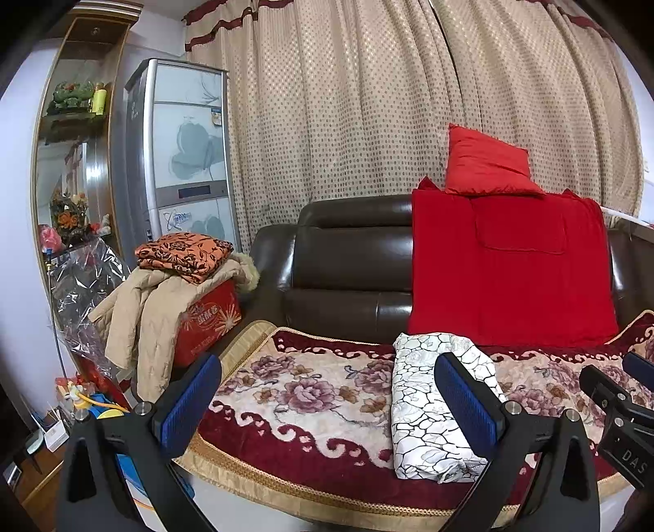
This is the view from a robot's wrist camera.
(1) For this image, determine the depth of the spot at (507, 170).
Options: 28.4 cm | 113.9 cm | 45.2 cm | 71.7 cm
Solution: 71.7 cm
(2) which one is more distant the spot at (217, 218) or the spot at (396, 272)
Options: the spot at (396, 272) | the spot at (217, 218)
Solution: the spot at (217, 218)
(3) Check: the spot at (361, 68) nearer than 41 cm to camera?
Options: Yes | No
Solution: No
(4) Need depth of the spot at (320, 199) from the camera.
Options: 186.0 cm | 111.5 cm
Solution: 111.5 cm
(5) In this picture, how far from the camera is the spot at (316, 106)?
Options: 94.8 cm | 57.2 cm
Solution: 94.8 cm
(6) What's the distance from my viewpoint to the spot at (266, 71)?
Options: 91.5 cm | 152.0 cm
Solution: 91.5 cm
